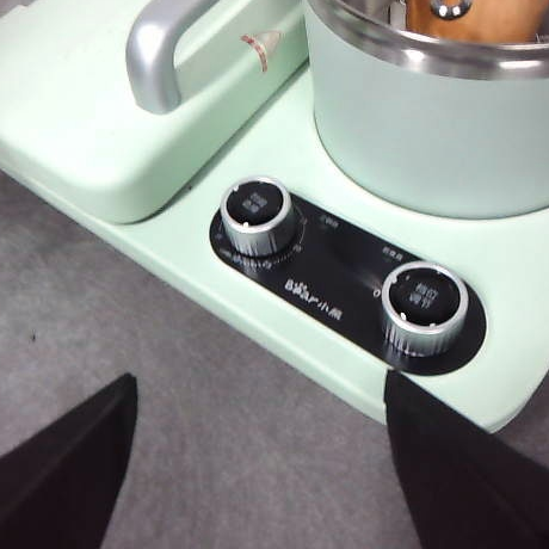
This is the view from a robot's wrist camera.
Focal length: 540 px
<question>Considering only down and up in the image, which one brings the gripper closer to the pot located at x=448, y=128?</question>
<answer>up</answer>
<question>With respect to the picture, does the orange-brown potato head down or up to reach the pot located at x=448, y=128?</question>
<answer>down</answer>
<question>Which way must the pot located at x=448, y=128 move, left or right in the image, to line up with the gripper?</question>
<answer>left</answer>
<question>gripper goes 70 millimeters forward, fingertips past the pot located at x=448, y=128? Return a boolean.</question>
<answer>false</answer>
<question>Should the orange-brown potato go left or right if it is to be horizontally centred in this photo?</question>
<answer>left</answer>
